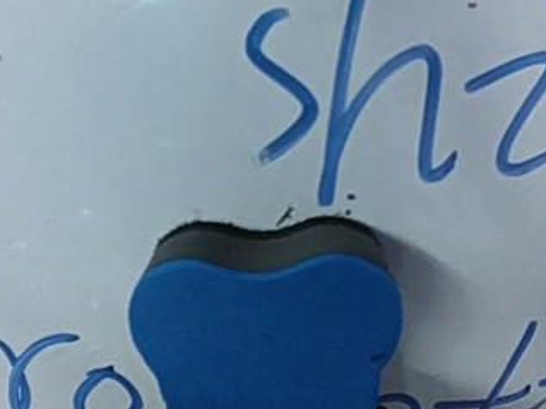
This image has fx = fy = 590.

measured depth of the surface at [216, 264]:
8.5 centimeters.
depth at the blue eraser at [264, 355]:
8.6 centimeters.
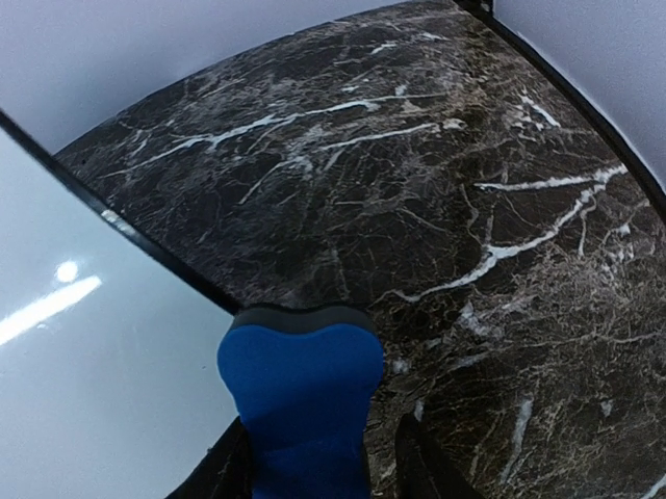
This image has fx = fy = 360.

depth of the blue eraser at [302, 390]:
7.7 centimeters.
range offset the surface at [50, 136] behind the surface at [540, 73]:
15.4 centimeters.
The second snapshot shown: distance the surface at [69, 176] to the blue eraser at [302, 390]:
11.7 centimeters.
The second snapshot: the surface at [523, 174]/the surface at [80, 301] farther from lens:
The surface at [523, 174].
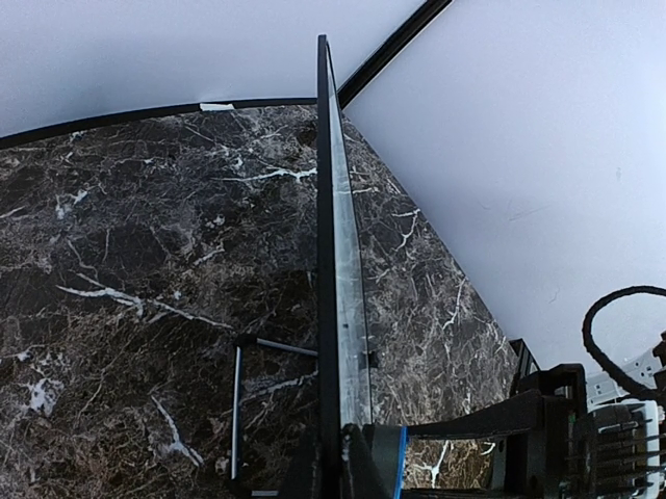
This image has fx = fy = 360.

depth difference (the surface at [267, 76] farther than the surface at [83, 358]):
31.1 centimeters.
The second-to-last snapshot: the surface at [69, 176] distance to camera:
11.2 centimeters.
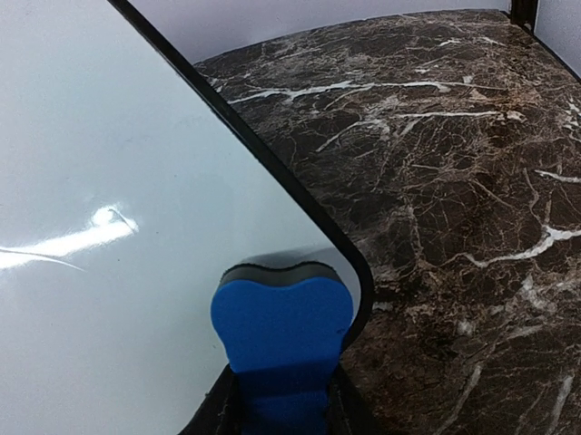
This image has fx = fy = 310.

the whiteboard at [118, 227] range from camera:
9.7 centimeters.
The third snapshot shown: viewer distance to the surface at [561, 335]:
69.7 centimeters.
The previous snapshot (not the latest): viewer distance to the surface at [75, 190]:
29.2 centimeters.
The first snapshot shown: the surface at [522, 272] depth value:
10.2 centimeters.
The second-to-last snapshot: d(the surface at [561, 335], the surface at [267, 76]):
83.4 centimeters.
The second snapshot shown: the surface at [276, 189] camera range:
23.9 centimeters.
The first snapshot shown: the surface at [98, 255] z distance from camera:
9.7 centimeters.
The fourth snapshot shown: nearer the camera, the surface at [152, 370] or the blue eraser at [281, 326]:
The blue eraser at [281, 326].
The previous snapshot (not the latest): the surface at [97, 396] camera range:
22.6 centimeters.
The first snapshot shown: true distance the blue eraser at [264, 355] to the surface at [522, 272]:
5.1 centimeters.
